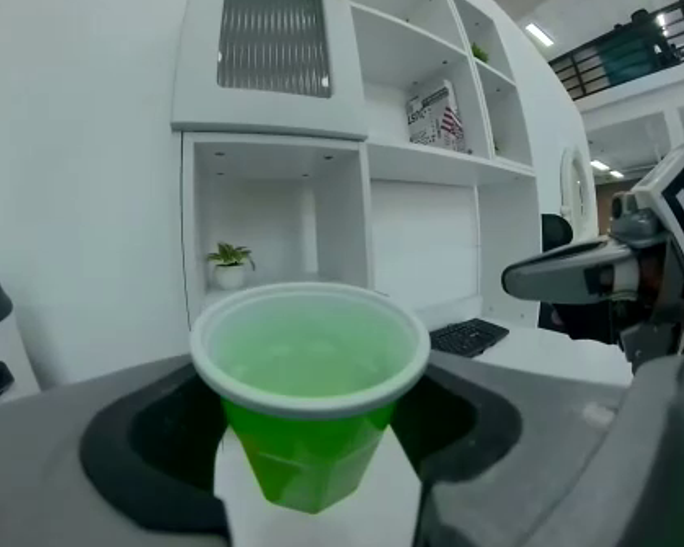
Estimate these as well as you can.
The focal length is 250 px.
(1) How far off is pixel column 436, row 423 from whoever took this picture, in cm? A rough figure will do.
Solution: 9 cm or so.
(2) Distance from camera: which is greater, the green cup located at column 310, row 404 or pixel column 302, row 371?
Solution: Farther: pixel column 302, row 371
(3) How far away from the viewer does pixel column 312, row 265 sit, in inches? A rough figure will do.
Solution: Depth: 26 in.
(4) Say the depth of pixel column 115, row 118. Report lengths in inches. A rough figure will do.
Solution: The depth is 14 in.
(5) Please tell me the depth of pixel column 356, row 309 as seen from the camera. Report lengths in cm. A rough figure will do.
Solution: Around 11 cm.
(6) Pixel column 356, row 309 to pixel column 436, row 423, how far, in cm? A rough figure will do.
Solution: approx 6 cm
